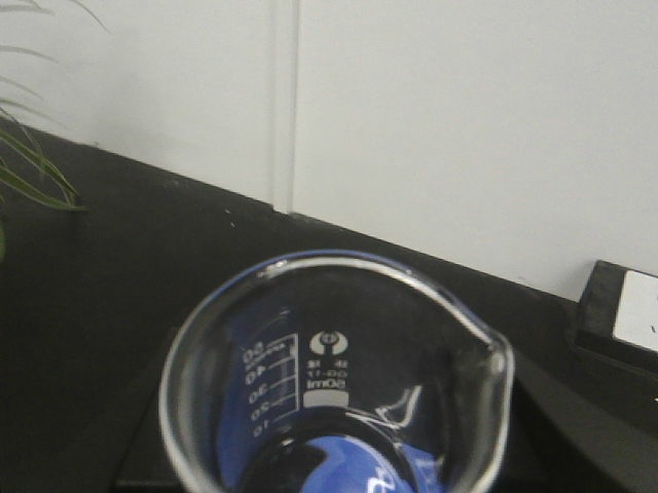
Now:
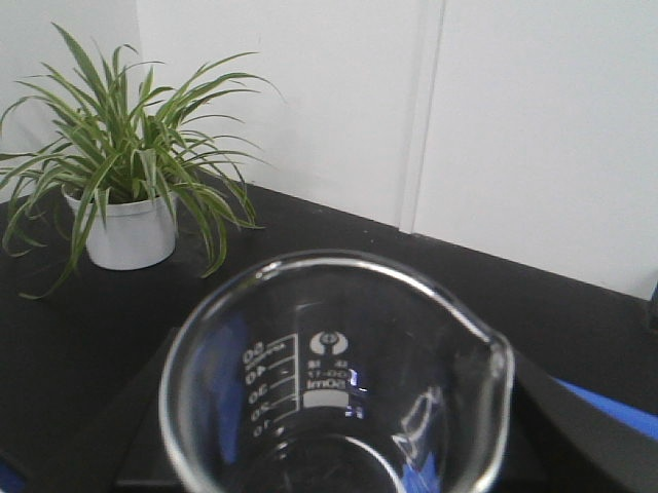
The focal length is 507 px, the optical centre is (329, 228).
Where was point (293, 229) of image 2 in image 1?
[128, 210]
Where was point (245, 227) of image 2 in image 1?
[58, 208]
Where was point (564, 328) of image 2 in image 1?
hidden
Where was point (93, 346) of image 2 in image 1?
out of view
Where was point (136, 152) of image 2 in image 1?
out of view
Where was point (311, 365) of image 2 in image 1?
moved
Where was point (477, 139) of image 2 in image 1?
[361, 87]
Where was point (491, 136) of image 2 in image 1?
[379, 83]
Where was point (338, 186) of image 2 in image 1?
[199, 151]
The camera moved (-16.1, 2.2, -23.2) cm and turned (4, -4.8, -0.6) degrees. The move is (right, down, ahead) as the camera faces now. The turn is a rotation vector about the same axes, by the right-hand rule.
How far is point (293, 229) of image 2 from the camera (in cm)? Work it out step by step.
In image 1: (128, 210)
Lens distortion: small
Without the rotation = (128, 210) rotated by (-4, 4.8, 0.6) degrees = (176, 244)
Parallax in x = 176 − 293 = -117 px
Pixels from centre = 176 − 329 = -153 px
Depth = (focal length × move right − pixels from centre × move ahead) ÷ parallax = (507 × (-16.1) − (-153) × (-23.2)) ÷ (-117) = (-8162.7 − 3549.6) ÷ (-117) = -11712.3 ÷ (-117) = 100.1 cm
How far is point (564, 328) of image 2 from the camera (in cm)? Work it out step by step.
In image 1: hidden, so can't triangulate
Estimated depth ≈ 76.4 cm
